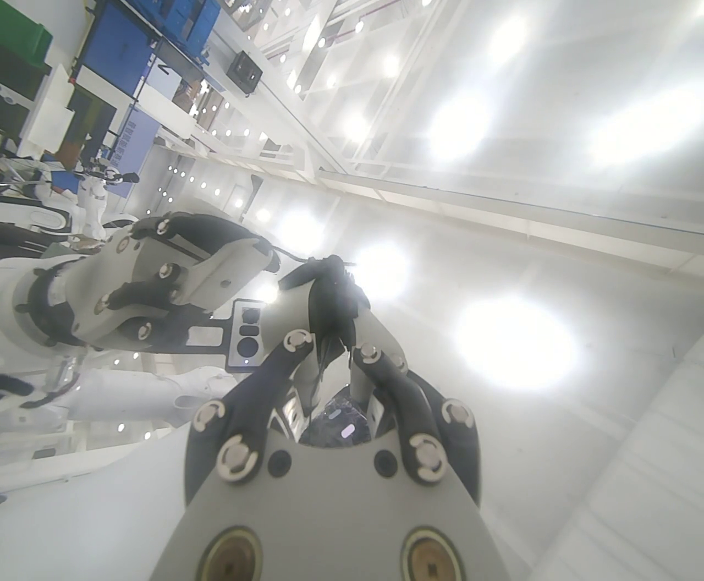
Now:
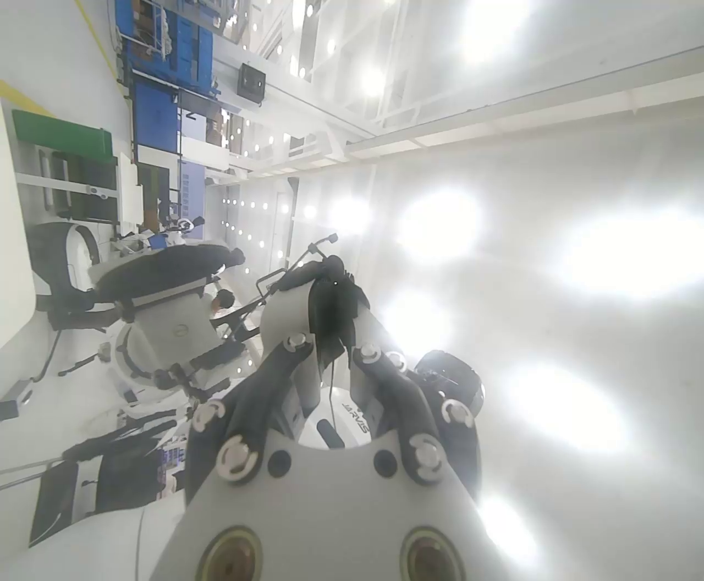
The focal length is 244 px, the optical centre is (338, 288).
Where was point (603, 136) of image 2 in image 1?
[506, 245]
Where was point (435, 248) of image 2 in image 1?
[370, 289]
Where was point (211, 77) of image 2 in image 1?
[204, 45]
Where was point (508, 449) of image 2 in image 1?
hidden
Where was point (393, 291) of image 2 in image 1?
hidden
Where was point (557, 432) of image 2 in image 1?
hidden
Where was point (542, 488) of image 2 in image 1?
hidden
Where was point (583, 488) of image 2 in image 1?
hidden
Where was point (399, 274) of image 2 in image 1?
hidden
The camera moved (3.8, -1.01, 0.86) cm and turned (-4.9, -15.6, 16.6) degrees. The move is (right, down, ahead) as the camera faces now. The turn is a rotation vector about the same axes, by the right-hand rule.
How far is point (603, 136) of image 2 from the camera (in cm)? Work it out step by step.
Match in image 1: (506, 245)
Lens distortion: small
Without the rotation = (506, 245) rotated by (4.9, 15.6, -16.6) degrees = (606, 135)
Disparity in x = 606 - 603 = 3 px, too small to triangulate
Depth ≈ 305.2 cm
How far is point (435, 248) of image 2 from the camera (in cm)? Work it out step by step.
Match in image 1: (370, 289)
Lens distortion: small
Without the rotation = (370, 289) rotated by (4.9, 15.6, -16.6) degrees = (437, 247)
Disparity in x = 437 - 435 = 2 px, too small to triangulate
Depth ≈ 445.6 cm
